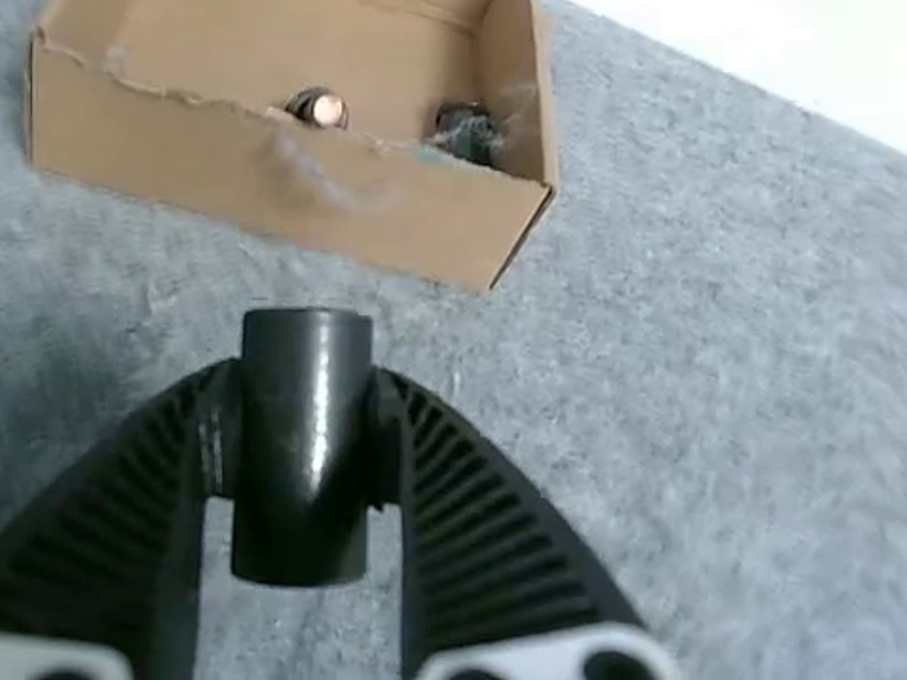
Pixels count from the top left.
- What would the black sleeve measure tip to tip? Report lengths in m.
- 0.037 m
- Looking at the picture, what's the actual width of the black sleeve? Report lengths in m.
- 0.019 m
- quick check: the black sleeve or the box closer to cam?
- The black sleeve
